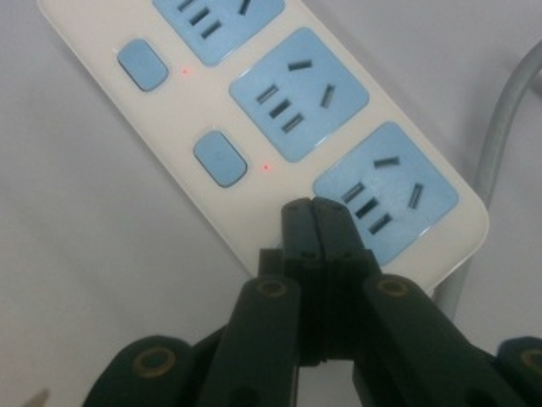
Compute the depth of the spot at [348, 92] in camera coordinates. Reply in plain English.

11.8 cm from the camera.

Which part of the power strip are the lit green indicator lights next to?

The lit indicator lights are red, not green, and they sit beside the switches.

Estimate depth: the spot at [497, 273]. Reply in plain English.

It's roughly 13.9 cm from the lens.

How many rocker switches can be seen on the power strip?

Two

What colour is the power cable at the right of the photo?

The power cable is grey.

